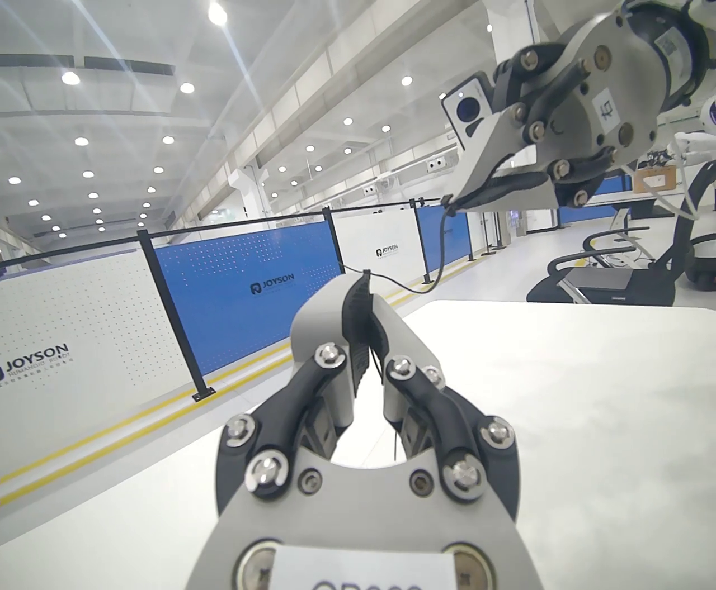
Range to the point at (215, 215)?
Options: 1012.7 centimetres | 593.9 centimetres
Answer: 593.9 centimetres
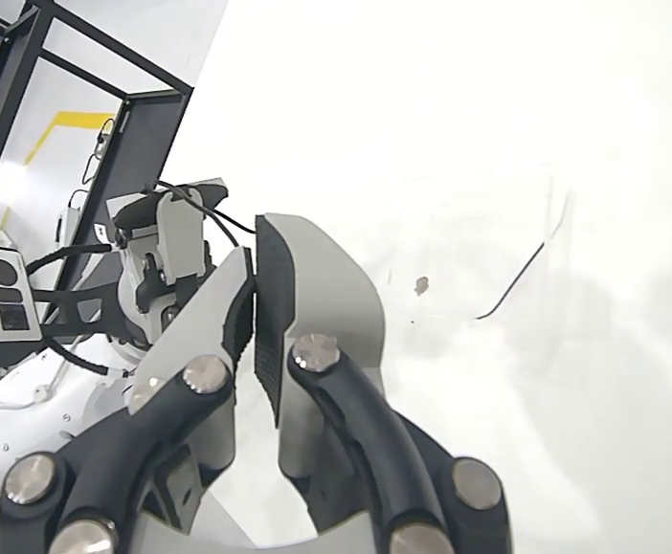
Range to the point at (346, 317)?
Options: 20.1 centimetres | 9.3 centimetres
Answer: 9.3 centimetres
